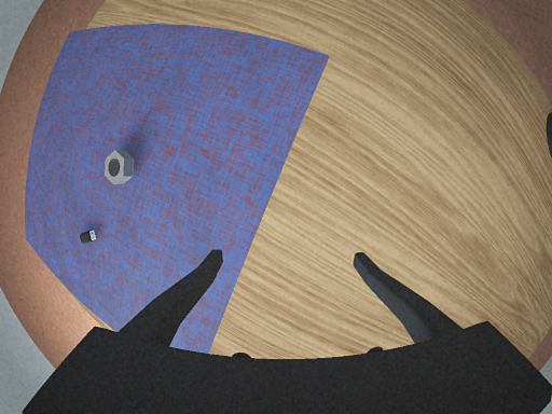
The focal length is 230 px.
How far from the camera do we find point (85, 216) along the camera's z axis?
23.1cm

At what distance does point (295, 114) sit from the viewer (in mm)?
187

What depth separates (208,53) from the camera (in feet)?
0.61

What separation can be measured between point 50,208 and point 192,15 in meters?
0.36

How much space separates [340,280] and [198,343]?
0.19 m

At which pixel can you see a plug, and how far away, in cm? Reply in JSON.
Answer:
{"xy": [88, 236], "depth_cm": 22.3}

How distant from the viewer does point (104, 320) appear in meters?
0.26

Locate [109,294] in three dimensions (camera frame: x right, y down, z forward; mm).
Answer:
(-237, 125, 243)

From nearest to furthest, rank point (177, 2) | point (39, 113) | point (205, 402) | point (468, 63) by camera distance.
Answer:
point (205, 402) < point (468, 63) < point (177, 2) < point (39, 113)

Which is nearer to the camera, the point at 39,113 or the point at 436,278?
the point at 436,278

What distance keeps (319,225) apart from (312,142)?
73mm

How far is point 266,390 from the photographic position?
1.32 inches

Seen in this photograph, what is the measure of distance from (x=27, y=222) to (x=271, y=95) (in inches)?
20.95

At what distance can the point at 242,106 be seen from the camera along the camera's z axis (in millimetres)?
191

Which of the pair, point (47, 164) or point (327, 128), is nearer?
point (327, 128)

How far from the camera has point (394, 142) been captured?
0.593 feet

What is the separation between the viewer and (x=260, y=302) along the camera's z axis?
8.48 inches

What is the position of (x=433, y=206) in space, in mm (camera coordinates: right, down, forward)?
(154, -1, 183)

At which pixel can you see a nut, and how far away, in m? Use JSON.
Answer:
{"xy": [114, 167], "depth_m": 0.208}
